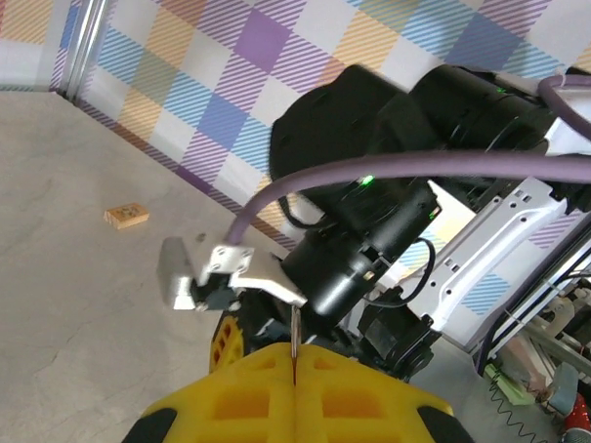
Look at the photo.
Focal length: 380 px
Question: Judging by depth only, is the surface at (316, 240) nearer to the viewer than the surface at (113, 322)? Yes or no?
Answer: Yes

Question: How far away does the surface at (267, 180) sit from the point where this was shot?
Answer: 807 mm

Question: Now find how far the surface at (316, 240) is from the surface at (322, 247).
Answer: 7 mm

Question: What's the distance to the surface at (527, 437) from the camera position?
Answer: 629 mm

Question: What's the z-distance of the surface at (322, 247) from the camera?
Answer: 240 mm

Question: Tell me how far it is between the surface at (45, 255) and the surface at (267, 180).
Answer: 459 mm

